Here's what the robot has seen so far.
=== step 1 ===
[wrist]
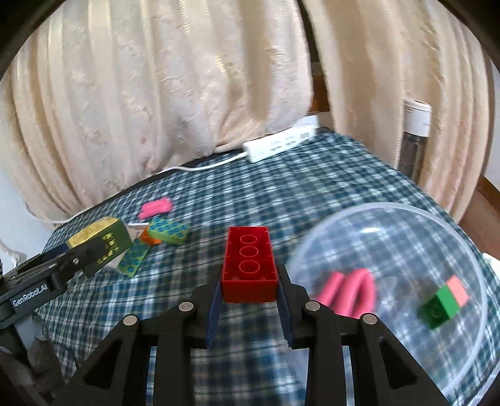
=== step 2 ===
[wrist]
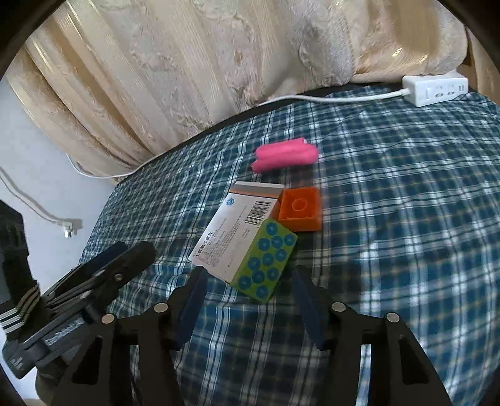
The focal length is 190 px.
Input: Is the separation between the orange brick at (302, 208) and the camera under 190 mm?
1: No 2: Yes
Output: 2
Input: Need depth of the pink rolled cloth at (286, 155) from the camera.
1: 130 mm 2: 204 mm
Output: 2
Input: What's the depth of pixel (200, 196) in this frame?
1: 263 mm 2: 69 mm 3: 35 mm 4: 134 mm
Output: 1
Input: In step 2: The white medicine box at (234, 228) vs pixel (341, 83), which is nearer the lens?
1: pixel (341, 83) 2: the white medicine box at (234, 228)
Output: 2
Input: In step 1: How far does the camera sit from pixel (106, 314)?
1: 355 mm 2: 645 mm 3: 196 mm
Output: 3
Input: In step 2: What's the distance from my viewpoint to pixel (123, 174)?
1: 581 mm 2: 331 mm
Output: 1
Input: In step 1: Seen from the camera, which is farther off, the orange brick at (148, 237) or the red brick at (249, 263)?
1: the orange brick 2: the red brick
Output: 1
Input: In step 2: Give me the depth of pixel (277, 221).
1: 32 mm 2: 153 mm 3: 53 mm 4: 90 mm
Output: 2
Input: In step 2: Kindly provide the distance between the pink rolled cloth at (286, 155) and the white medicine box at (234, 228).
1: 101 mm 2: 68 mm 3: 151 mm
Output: 1
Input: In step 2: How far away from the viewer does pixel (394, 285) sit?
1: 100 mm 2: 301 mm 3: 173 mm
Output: 1
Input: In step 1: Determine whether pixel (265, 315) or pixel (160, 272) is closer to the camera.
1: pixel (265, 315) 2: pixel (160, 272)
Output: 1
